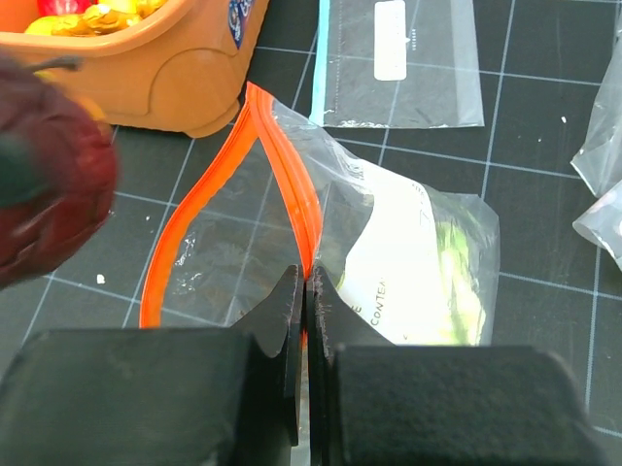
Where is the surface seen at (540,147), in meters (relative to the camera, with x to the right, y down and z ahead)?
(0.225, -0.084, 0.371)

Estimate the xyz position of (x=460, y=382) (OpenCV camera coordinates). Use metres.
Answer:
(0.013, 0.013, 0.032)

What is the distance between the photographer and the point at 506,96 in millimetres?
392

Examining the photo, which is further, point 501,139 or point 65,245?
point 501,139

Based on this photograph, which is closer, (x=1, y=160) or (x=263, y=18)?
(x=1, y=160)

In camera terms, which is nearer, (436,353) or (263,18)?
(436,353)

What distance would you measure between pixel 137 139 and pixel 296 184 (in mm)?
386

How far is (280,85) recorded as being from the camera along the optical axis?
437 mm

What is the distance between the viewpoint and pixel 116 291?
0.39 m

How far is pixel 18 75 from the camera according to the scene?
0.315 feet

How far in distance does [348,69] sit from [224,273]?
0.26 meters

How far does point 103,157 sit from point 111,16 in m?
0.24

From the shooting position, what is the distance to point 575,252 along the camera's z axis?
33.8cm

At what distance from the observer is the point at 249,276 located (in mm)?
373

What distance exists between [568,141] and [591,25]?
0.14m

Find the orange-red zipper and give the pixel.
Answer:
(194, 209)

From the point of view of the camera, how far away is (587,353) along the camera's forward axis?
1.031ft

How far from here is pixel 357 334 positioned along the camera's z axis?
8.4 cm
